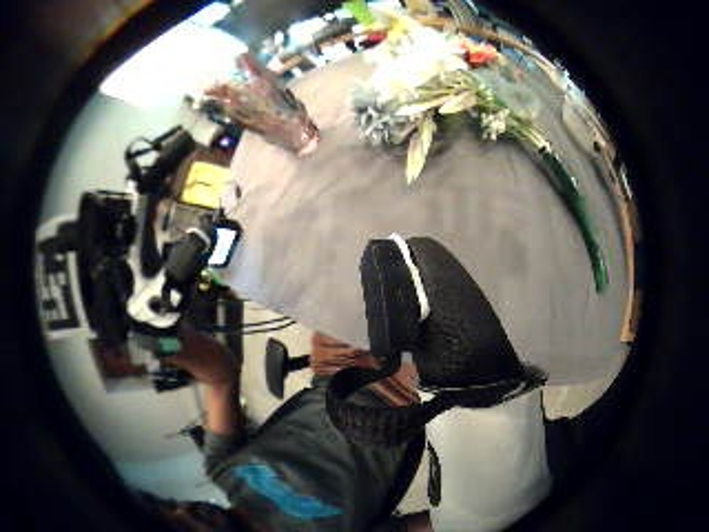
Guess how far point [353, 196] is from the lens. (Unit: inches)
roughly 10 in
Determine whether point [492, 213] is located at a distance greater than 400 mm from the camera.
no
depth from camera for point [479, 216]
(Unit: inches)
roughly 7 in
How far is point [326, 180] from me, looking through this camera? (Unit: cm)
roughly 28 cm
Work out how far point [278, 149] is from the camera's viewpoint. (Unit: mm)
roughly 373 mm
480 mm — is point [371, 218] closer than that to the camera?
yes
